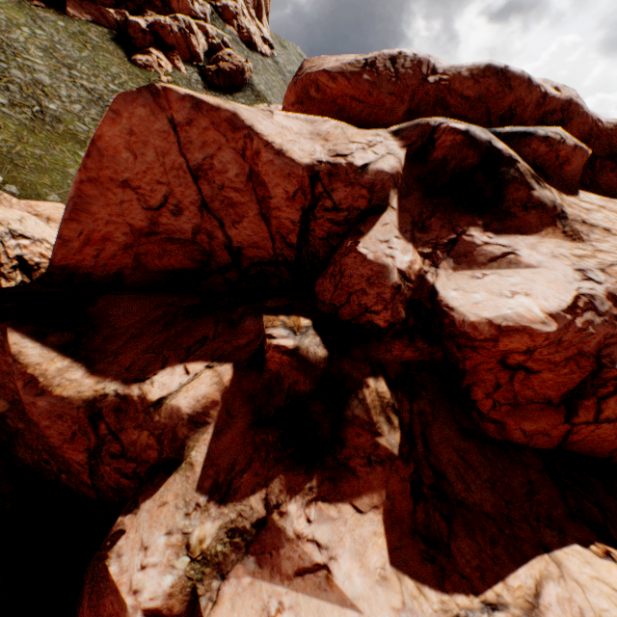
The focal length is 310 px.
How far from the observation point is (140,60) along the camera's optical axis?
4572 centimetres

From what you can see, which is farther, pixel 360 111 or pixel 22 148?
pixel 22 148

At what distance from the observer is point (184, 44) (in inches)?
1984

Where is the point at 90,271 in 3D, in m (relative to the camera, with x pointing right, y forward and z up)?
(-13.17, 18.61, 2.24)

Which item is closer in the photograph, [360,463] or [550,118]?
[360,463]

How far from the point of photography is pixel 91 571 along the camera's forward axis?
11922 millimetres

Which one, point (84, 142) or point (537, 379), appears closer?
point (537, 379)

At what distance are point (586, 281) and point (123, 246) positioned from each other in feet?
79.1

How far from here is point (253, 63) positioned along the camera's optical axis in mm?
62062

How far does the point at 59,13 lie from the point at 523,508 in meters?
70.4

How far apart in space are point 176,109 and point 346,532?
21978 mm

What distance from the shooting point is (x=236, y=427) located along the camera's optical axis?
13859 millimetres

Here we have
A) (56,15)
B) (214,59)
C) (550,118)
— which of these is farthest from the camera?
(214,59)

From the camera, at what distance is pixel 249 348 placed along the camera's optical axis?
15.5 metres

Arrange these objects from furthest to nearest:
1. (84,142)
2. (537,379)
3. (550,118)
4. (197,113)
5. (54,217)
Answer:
(84,142), (54,217), (550,118), (197,113), (537,379)

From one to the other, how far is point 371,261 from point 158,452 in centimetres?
1257

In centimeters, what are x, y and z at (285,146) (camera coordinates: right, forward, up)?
(-127, 1727, 909)

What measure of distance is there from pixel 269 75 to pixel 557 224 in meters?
68.5

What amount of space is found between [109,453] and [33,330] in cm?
675

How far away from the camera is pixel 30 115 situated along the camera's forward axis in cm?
3131

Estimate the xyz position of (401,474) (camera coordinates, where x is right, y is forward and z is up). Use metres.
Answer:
(3.69, 12.25, -6.60)

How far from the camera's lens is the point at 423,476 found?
39.8 feet

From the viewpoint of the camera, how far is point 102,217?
17797 millimetres
